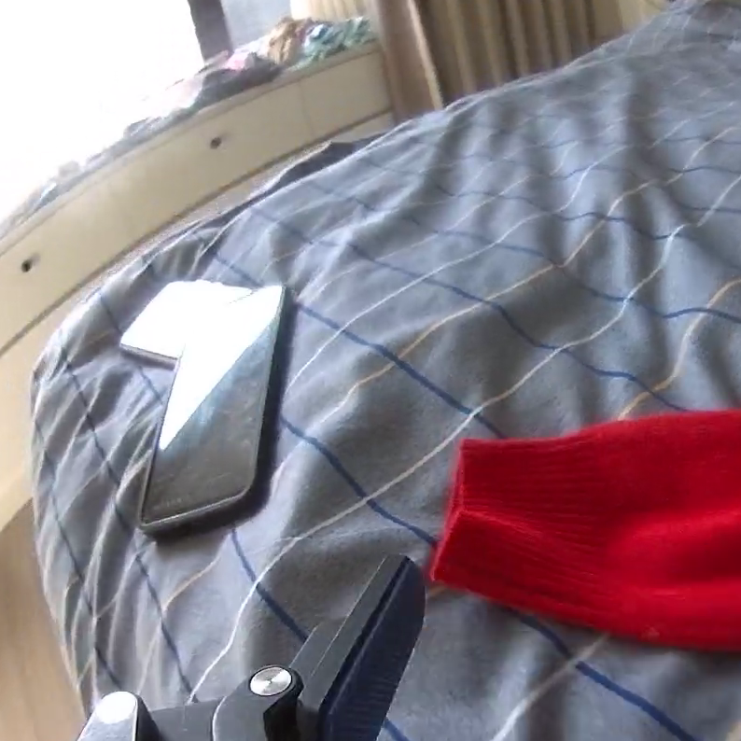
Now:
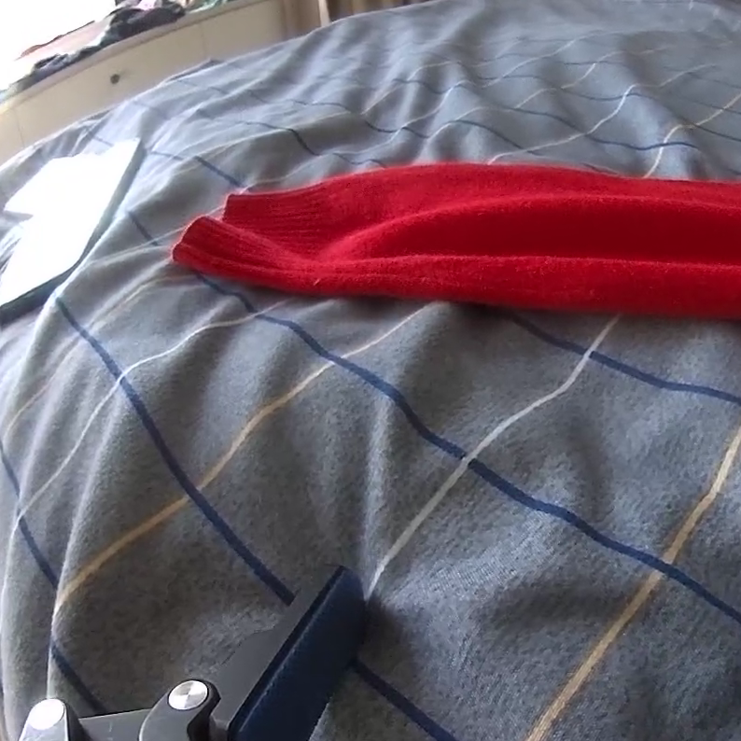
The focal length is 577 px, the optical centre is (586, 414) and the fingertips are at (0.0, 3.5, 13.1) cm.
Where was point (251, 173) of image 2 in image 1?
[471, 388]
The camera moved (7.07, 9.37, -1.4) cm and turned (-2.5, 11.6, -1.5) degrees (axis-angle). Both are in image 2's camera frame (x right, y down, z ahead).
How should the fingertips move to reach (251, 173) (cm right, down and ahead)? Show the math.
Same point in image 1: (471, 388)
Lens distortion: too large to triangulate
Depth ≈ 22.6 cm
Right of the camera ≈ -16.1 cm
Down from the camera ≈ -11.6 cm
Offset = (right, down, depth) − fingertips = (-16.1, -11.6, 22.6) − (0.0, 3.5, 13.1) = (-16.1, -15.1, 9.5) cm
Is that point where the fingertips would close? no
